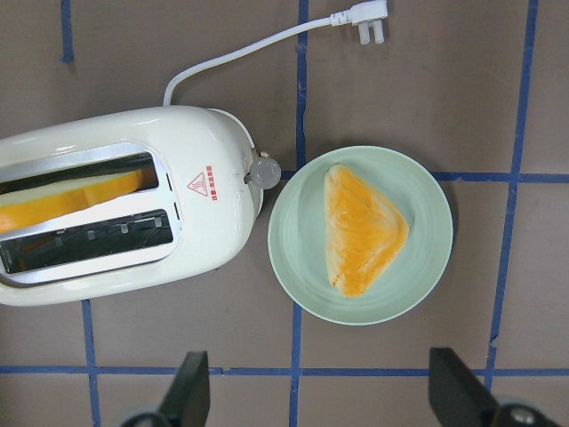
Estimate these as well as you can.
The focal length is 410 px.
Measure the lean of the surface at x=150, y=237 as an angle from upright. 4 degrees
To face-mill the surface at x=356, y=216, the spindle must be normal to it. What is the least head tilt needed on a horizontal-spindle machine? 78 degrees
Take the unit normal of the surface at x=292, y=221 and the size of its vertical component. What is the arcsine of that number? 77 degrees
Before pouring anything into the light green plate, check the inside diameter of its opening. 192 mm
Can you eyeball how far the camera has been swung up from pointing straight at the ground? 11 degrees
